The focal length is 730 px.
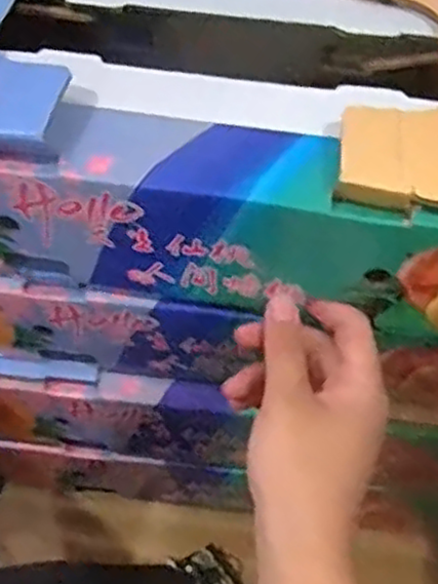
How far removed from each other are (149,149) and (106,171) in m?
0.028

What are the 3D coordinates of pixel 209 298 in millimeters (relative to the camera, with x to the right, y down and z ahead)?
(-6, 2, 417)

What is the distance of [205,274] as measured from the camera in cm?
40.2

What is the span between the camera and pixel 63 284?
42.7cm

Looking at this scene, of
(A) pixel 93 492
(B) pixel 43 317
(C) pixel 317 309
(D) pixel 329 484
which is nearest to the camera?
(D) pixel 329 484

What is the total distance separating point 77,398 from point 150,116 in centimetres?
21.9

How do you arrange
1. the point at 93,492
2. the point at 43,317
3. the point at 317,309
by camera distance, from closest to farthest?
1. the point at 317,309
2. the point at 43,317
3. the point at 93,492

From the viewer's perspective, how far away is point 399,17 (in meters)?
0.449

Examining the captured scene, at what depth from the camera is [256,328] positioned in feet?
1.327

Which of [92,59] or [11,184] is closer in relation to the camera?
[11,184]

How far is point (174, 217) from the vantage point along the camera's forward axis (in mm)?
370

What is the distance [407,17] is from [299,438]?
0.265 meters

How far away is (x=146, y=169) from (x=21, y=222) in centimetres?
7.9

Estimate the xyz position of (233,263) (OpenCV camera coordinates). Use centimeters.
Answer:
(0.7, -1.6, 39.1)

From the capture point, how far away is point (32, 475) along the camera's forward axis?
60.5cm

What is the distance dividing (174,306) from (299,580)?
0.161 metres

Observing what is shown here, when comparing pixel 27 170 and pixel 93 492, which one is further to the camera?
pixel 93 492

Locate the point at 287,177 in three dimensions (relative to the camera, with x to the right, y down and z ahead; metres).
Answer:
(0.034, -0.058, 0.363)

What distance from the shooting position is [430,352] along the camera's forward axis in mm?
447

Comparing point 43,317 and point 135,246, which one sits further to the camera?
point 43,317

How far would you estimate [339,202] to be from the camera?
35.7 cm

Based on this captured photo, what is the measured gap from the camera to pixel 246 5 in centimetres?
45.1

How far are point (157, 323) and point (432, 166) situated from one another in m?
0.188
